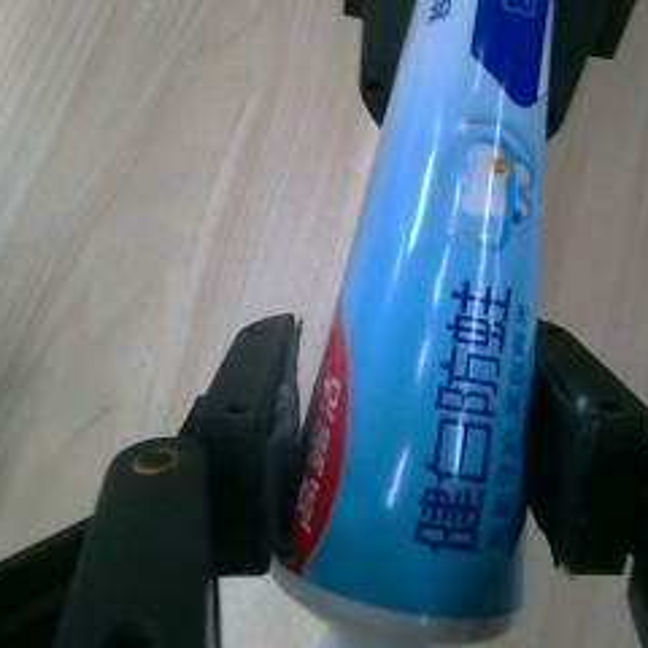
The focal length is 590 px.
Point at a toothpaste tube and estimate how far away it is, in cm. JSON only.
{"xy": [400, 565], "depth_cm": 6.8}
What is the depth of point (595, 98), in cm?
17.9
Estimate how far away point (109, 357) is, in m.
0.17
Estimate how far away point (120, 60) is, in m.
0.20
